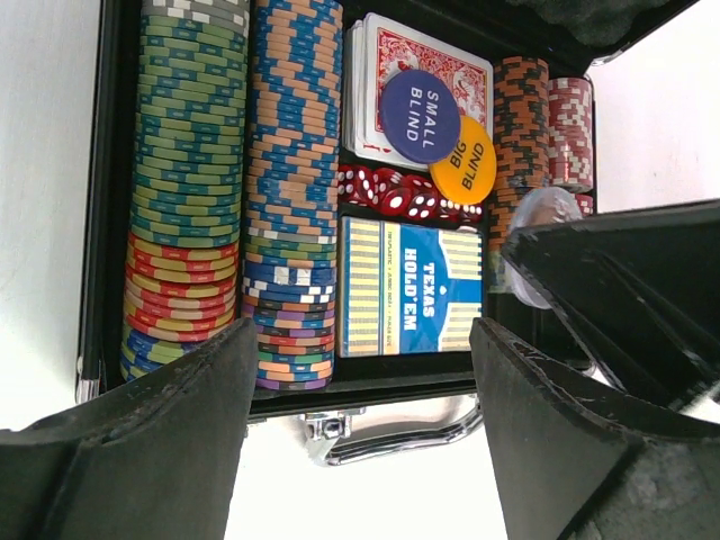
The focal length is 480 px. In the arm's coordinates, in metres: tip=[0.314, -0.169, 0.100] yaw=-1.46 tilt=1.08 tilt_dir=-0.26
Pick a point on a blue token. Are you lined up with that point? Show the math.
Blue token: at (417, 104)
Where the gripper would land if it went straight down: (293, 325)
Offset right in the picture ~ 0.071 m
Offset up in the picture ~ 0.110 m
Picture right, in the arm's axes = (cos(yaw), sin(yaw)) = (cos(-1.46), sin(-1.46)) = (0.111, -0.994)
Picture up, in the arm's axes = (-sin(yaw), cos(yaw)) = (0.994, 0.111)
Move = offset right * picture right + offset up * picture up = 0.071 * (0.111, -0.994) + 0.110 * (0.994, 0.111) = (0.117, -0.058) m
Goal = tip + move = (0.314, -0.169) + (0.117, -0.058) = (0.431, -0.227) m
Distance to move = sqrt(0.117**2 + (-0.058)**2) = 0.131 m
Lined up (within 0.02 m)? 0.131 >= 0.02, so no
